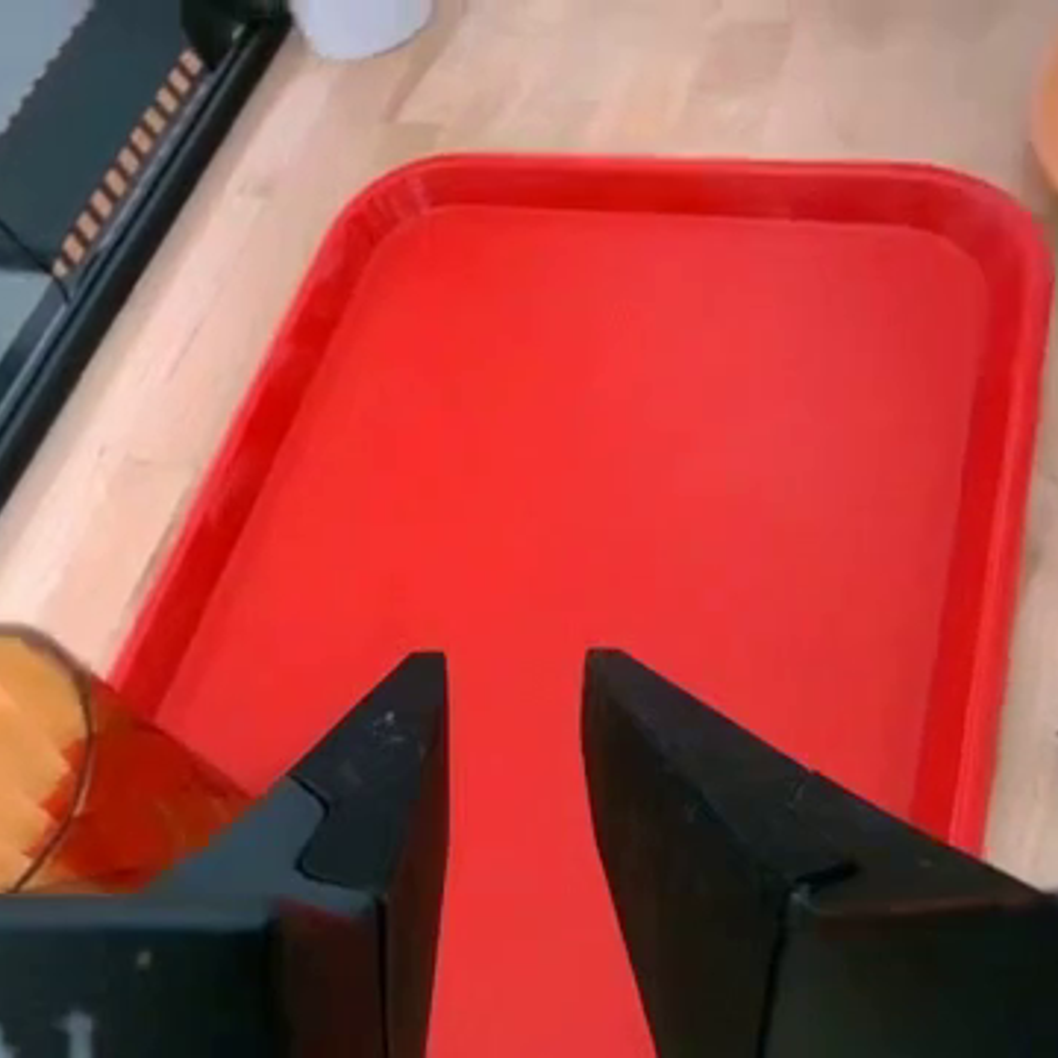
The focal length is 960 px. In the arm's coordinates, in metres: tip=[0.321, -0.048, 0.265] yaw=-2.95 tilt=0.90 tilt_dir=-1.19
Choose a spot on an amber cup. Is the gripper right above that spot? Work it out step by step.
Amber cup: pixel (19, 789)
Going straight down, the gripper lands at: (647, 967)
Offset right in the picture ≈ -0.199 m
Offset up in the picture ≈ 0.052 m
Picture right, in the arm's axes = (cos(yaw), sin(yaw)) = (cos(-2.95), sin(-2.95)) = (-0.982, -0.190)
Picture up, in the arm's axes = (-sin(yaw), cos(yaw)) = (0.190, -0.982)
Move = offset right * picture right + offset up * picture up = -0.199 * (-0.982, -0.190) + 0.052 * (0.190, -0.982) = (0.205, -0.013) m
Goal = tip + move = (0.321, -0.048) + (0.205, -0.013) = (0.526, -0.061) m
Distance to move = sqrt(0.205^2 + (-0.013)^2) = 0.205 m
Lined up (within 0.02 m)? 0.205 >= 0.02, so no
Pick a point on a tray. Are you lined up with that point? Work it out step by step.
Tray: pixel (639, 412)
Going straight down, the gripper lands at: (647, 967)
Offset right in the picture ≈ 0.025 m
Offset up in the picture ≈ 0.238 m
Picture right, in the arm's axes = (cos(yaw), sin(yaw)) = (cos(-2.95), sin(-2.95)) = (-0.982, -0.190)
Picture up, in the arm's axes = (-sin(yaw), cos(yaw)) = (0.190, -0.982)
Move = offset right * picture right + offset up * picture up = 0.025 * (-0.982, -0.190) + 0.238 * (0.190, -0.982) = (0.021, -0.238) m
Goal = tip + move = (0.321, -0.048) + (0.021, -0.238) = (0.342, -0.286) m
Distance to move = sqrt(0.021^2 + (-0.238)^2) = 0.239 m
Lined up (within 0.02 m)? 0.239 >= 0.02, so no
